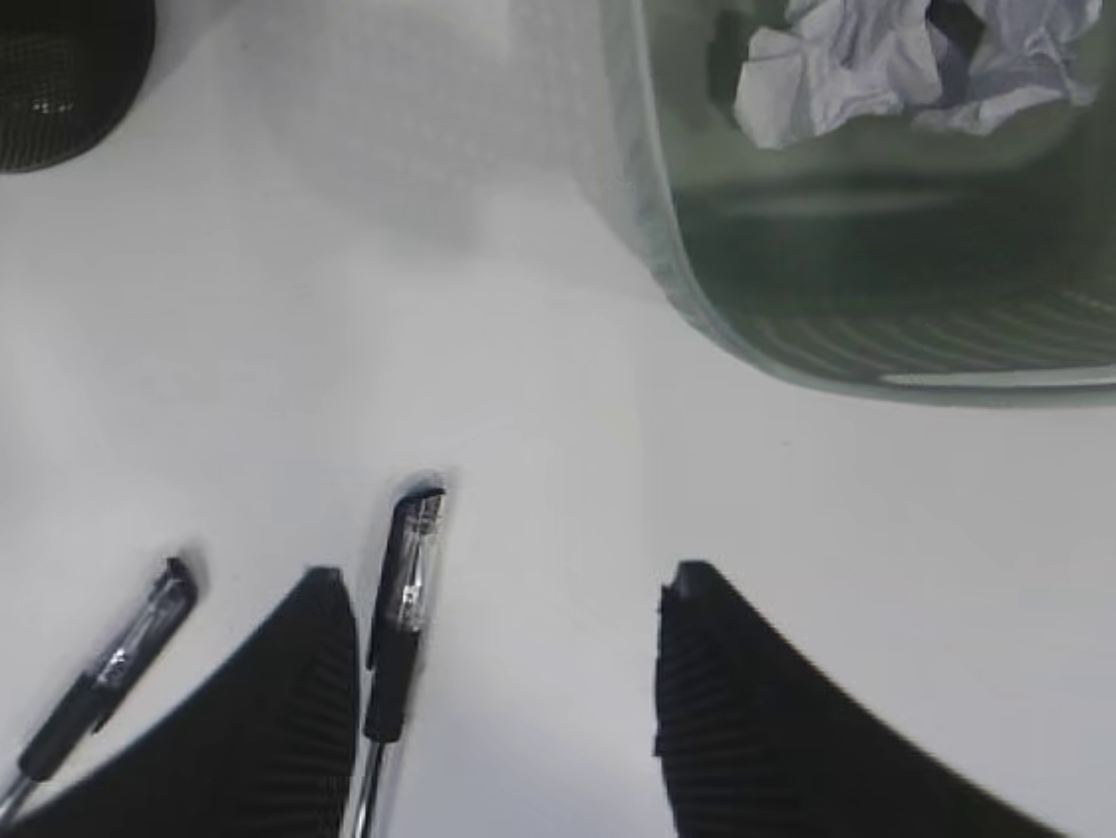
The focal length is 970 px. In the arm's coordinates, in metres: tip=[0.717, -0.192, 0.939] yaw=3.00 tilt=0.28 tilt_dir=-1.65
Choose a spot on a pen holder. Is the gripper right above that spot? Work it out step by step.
Pen holder: pixel (0, 52)
Spot straight below the gripper: (499, 408)
Error right in the image ~ -0.091 m
Error up in the image ~ 0.078 m
Image right, in the arm's axes = (cos(yaw), sin(yaw)) = (cos(3.00), sin(3.00)) = (-0.990, 0.141)
Image up, in the arm's axes = (-sin(yaw), cos(yaw)) = (-0.141, -0.990)
Move = error right * image right + error up * image up = -0.091 * (-0.990, 0.141) + 0.078 * (-0.141, -0.990) = (0.079, -0.090) m
Target = tip + move = (0.717, -0.192) + (0.079, -0.090) = (0.796, -0.282) m
Distance to move = sqrt(0.079**2 + (-0.090)**2) = 0.120 m
Lined up (within 0.02 m)? 0.120 >= 0.02, so no
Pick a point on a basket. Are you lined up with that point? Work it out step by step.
Basket: pixel (666, 211)
Spot straight below the gripper: (499, 408)
Error right in the image ~ 0.027 m
Error up in the image ~ 0.048 m
Image right, in the arm's axes = (cos(yaw), sin(yaw)) = (cos(3.00), sin(3.00)) = (-0.990, 0.141)
Image up, in the arm's axes = (-sin(yaw), cos(yaw)) = (-0.141, -0.990)
Move = error right * image right + error up * image up = 0.027 * (-0.990, 0.141) + 0.048 * (-0.141, -0.990) = (-0.033, -0.044) m
Target = tip + move = (0.717, -0.192) + (-0.033, -0.044) = (0.684, -0.236) m
Distance to move = sqrt((-0.033)**2 + (-0.044)**2) = 0.055 m
Lined up (within 0.02 m)? 0.055 >= 0.02, so no
